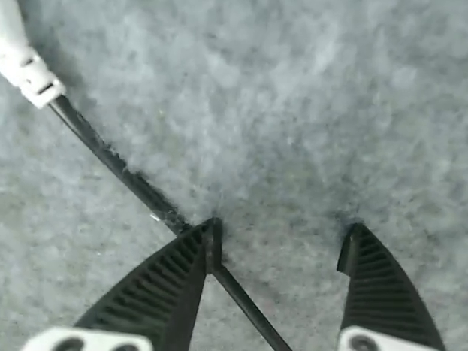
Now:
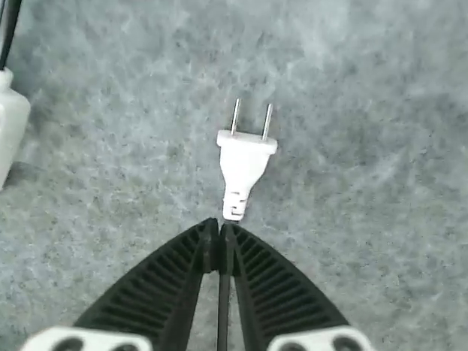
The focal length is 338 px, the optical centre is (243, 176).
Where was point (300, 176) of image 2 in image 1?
[207, 100]
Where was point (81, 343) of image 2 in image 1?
on the gripper
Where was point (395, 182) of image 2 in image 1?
[359, 72]
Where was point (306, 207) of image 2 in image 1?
[233, 145]
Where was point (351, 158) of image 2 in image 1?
[275, 51]
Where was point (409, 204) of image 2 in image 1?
[392, 103]
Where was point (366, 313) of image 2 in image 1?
hidden
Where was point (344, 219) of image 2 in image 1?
[297, 152]
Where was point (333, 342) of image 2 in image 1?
on the gripper
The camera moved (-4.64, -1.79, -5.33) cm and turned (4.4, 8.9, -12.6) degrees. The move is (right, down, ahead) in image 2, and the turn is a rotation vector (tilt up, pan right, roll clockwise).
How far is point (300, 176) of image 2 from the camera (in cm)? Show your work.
Same point in image 1: (207, 100)
Lens distortion: small
With the camera's turn undone = (207, 100) rotated by (-4.4, -8.9, 12.6) degrees = (169, 113)
Parallax in x = 169 - 300 = -131 px
Pixels from centre = 169 - 243 = -74 px
Depth = (focal length × move right - pixels from centre × move ahead) / parallax = (338 × (-4.64) - (-74) × (-5.33)) / (-131) = (-1568.32 - 394.42) / (-131) = -1962.74 / (-131) = 15.0 cm
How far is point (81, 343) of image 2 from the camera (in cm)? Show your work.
Same point in image 1: it moves with the camera, so can't triangulate
Depth ≈ 7.1 cm
